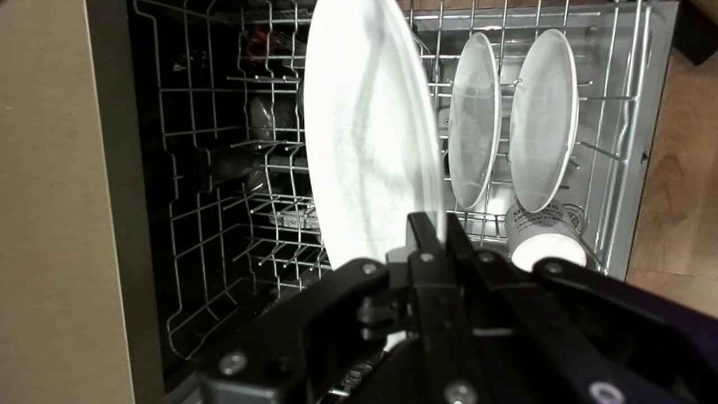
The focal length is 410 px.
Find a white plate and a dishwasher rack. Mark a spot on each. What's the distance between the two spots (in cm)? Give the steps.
White plate: at (544, 113), depth ≈ 44.2 cm
Dishwasher rack: at (238, 250), depth ≈ 70.8 cm
Offset in the image plane ≈ 44.7 cm
Depth offset = 70.8 - 44.2 = 26.6 cm
Straight-line distance = sqrt(offset in the image plane^2 + depth offset^2) = sqrt(44.7^2 + 26.6^2) = 52.0 cm
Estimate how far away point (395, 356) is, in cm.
9.0
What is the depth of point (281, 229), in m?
0.693
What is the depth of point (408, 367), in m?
0.086
